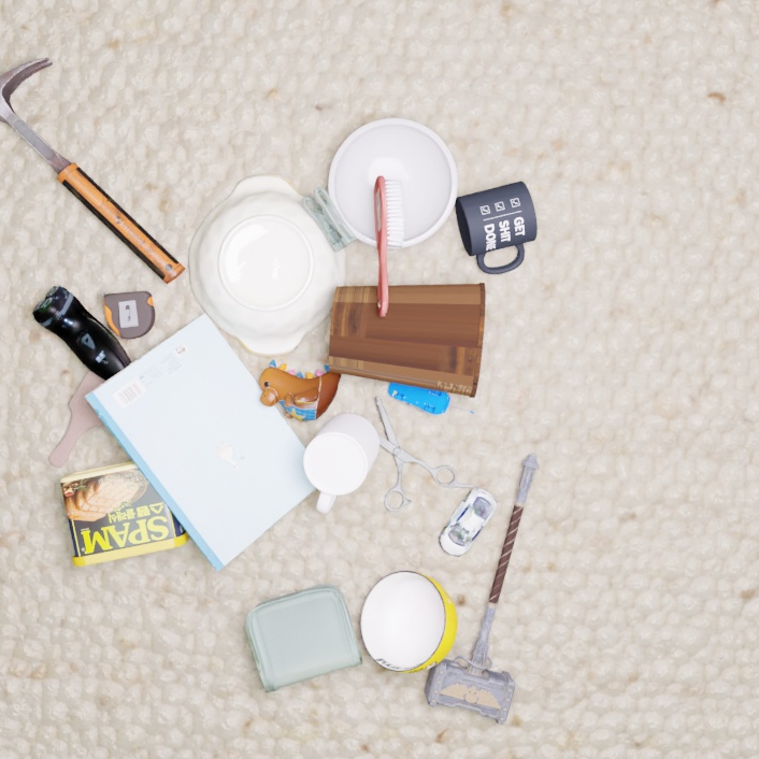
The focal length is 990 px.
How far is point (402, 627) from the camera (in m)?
1.136
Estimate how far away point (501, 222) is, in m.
1.121
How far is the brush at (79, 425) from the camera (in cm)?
119.8
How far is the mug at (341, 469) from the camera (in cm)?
115.4
